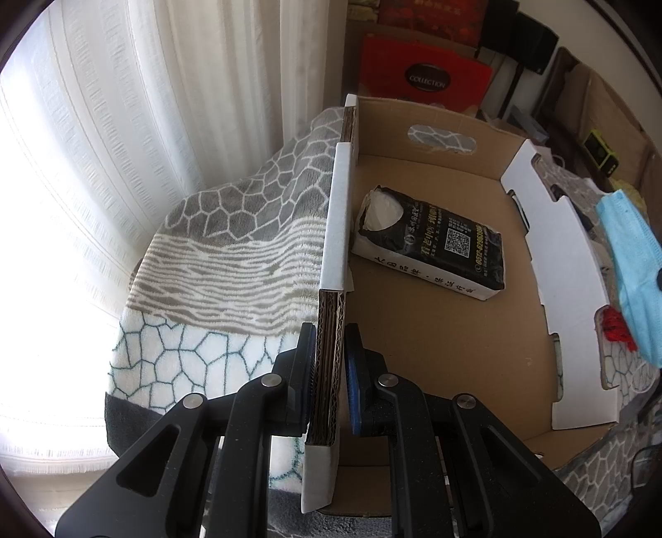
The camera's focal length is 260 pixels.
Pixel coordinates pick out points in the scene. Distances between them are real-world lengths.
**Now find how far pixel (441, 169) is from pixel (501, 352).**
Roughly 17.4 cm

**How far back from the lens is pixel (325, 316)?**
Roughly 9.5 cm

**Taking depth into account, what's the distance between pixel (336, 334) and pixel (411, 330)?**
Roughly 7.1 cm

**does the camera sit more than 6.3 cm from pixel (501, 352)**
Yes

